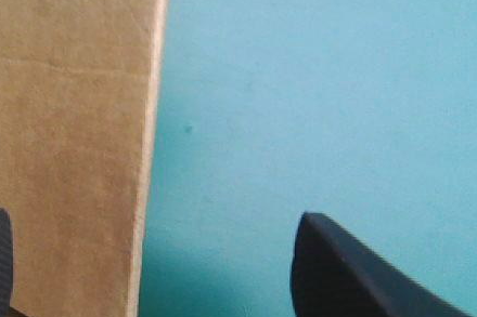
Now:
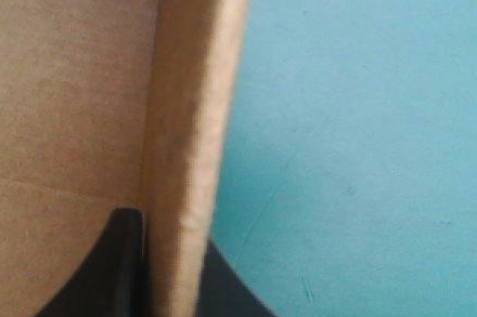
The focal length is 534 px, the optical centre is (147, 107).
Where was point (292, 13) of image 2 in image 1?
out of view
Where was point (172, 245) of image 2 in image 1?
on the gripper
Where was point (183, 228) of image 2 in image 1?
moved
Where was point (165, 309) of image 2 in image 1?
on the gripper
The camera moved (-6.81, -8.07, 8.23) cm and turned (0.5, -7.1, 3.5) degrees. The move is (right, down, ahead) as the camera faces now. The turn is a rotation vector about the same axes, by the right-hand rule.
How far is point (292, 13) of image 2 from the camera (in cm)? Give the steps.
Same point in image 1: out of view, so can't triangulate
Depth ~ 17.7 cm
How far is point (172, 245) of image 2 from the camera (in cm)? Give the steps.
Same point in image 1: it moves with the camera, so can't triangulate
Depth ~ 7.9 cm
